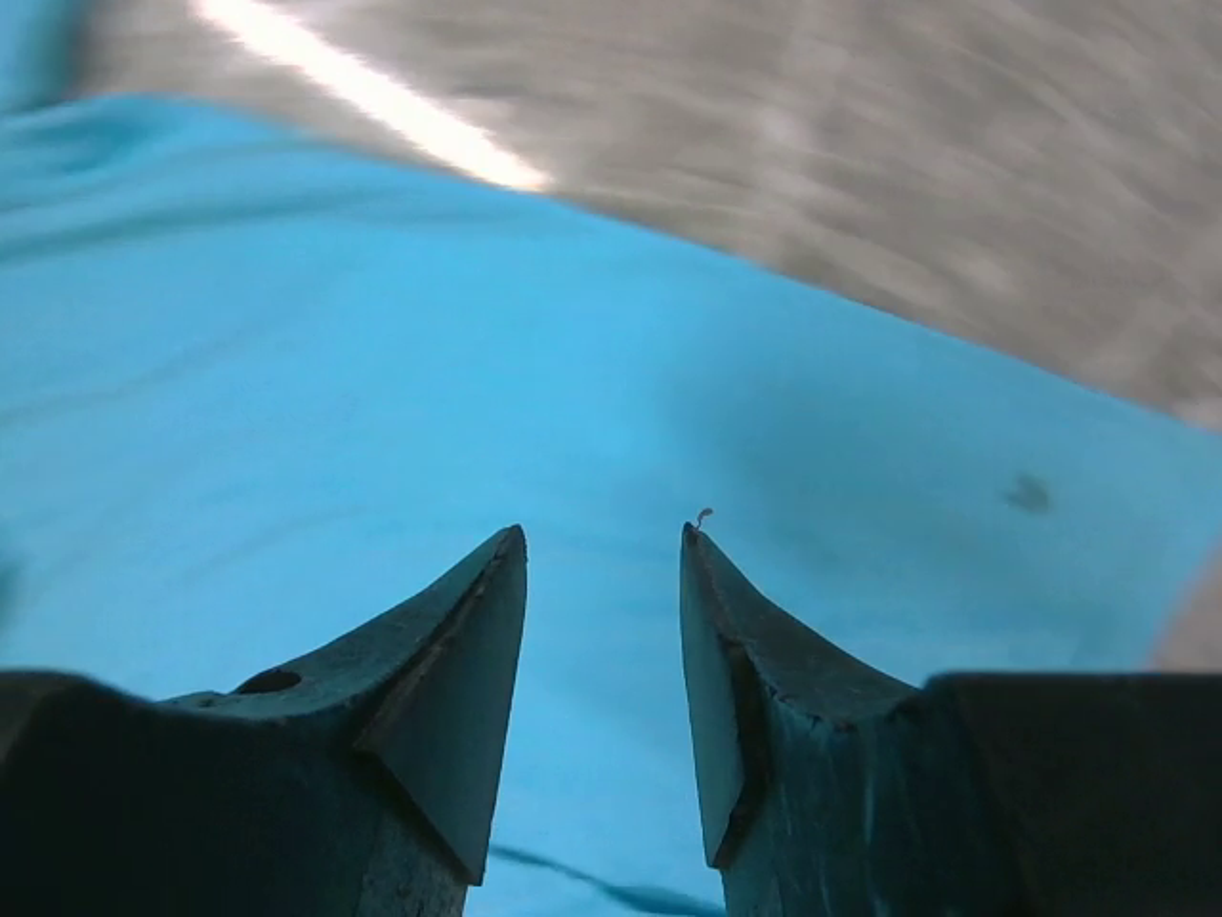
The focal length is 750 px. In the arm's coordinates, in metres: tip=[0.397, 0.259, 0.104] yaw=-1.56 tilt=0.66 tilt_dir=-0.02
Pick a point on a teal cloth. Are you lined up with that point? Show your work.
Teal cloth: at (298, 363)
Going straight down, the gripper lands at: (605, 451)
Gap right in the image: about -0.093 m
Gap up in the image: about 0.028 m
Image right, in the arm's axes = (cos(yaw), sin(yaw)) = (cos(-1.56), sin(-1.56)) = (0.011, -1.000)
Image up, in the arm's axes = (-sin(yaw), cos(yaw)) = (1.000, 0.011)
Move = gap right * image right + gap up * image up = -0.093 * (0.011, -1.000) + 0.028 * (1.000, 0.011) = (0.027, 0.093) m
Goal = tip + move = (0.397, 0.259) + (0.027, 0.093) = (0.424, 0.352) m
Distance to move = sqrt(0.027^2 + 0.093^2) = 0.097 m
Lined up (within 0.02 m)? 0.097 >= 0.02, so no
